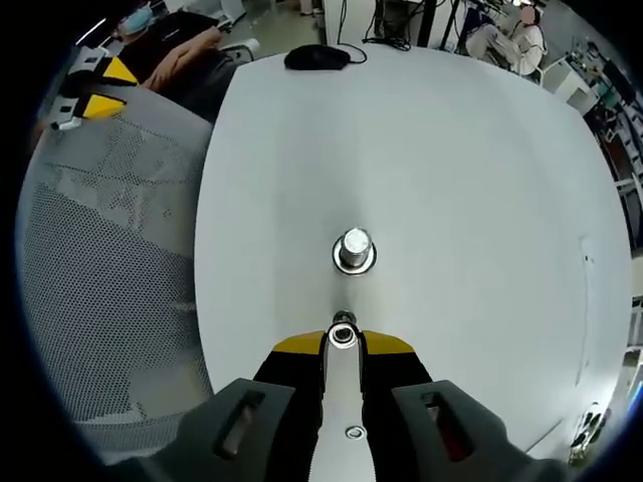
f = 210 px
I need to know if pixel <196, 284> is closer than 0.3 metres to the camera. Yes.
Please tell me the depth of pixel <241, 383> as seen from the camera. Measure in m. 0.06 metres.
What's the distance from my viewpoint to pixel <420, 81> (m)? 0.25 metres.
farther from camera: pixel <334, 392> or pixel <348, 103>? Pixel <348, 103>.
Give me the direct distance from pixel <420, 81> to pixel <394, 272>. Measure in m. 0.30 metres.
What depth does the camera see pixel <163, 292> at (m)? 0.20 metres.
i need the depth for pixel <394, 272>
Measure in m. 0.19 metres.
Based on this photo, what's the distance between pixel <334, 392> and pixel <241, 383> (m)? 0.15 metres.
